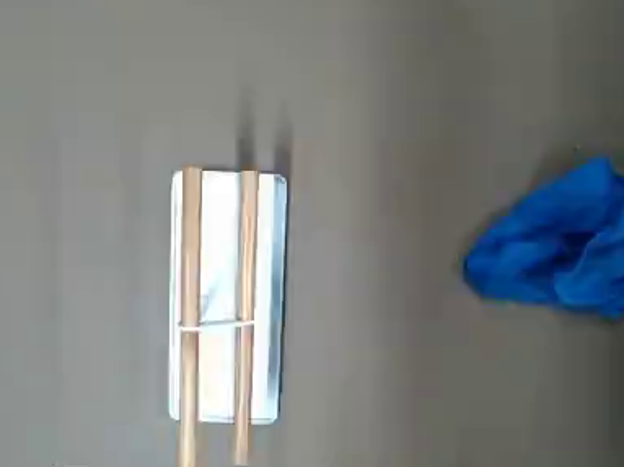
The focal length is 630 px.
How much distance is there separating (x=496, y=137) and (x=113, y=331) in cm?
40.9

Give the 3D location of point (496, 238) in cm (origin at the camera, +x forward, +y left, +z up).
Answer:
(60.2, -17.5, -0.5)

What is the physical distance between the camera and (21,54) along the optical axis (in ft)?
1.930

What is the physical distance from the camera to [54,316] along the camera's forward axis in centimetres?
60.1

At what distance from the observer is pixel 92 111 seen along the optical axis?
0.592 meters

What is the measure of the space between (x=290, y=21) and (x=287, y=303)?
0.261m

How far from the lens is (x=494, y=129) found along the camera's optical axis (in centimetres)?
60.1

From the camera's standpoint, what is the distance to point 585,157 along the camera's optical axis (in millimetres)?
605

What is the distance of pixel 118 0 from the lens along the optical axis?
588 millimetres

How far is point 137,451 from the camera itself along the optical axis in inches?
24.02

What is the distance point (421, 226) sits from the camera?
0.605m

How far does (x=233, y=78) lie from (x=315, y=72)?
7.5 centimetres

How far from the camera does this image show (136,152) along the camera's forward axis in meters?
0.595

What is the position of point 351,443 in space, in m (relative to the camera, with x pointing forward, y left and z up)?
(0.615, -0.039, -0.209)

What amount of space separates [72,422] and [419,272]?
369mm

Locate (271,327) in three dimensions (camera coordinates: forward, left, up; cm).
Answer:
(60.3, 3.9, -9.1)

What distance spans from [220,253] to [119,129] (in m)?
0.148

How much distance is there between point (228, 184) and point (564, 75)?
330 millimetres
